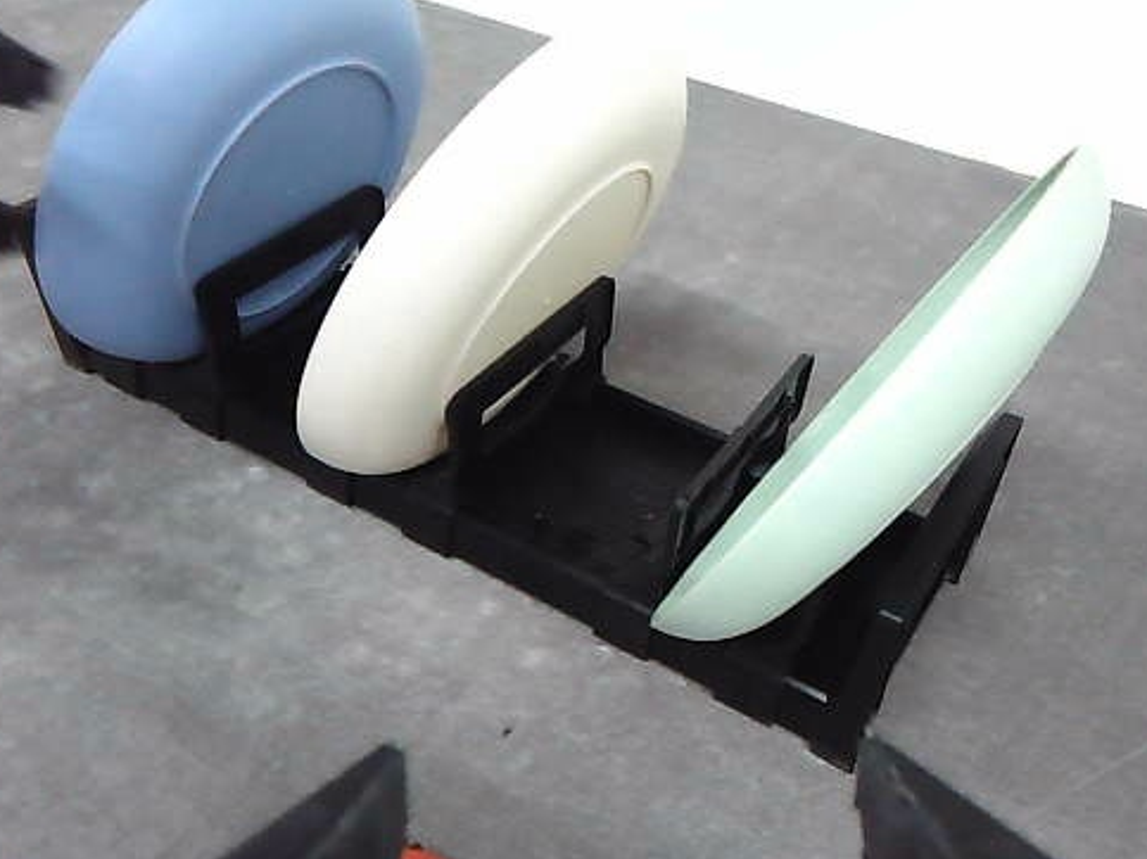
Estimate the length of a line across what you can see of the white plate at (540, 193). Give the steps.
Physical size ~ 17.4 cm
Edge pixels: (303, 440), (668, 60)
Size in the image = sqrt((668 - 303)**2 + (440 - 60)**2) = 527 px
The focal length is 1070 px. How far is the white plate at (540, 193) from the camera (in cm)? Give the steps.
Depth = focal length * physical size / size in the image = 1070 * 17.4 / 527 = 35.3 cm
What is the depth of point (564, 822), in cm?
34.8
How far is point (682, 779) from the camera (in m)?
0.36
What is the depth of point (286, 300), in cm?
48.3
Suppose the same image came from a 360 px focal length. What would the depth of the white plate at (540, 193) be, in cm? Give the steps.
Depth = focal length * physical size / size in the image = 360 * 17.4 / 527 = 11.9 cm
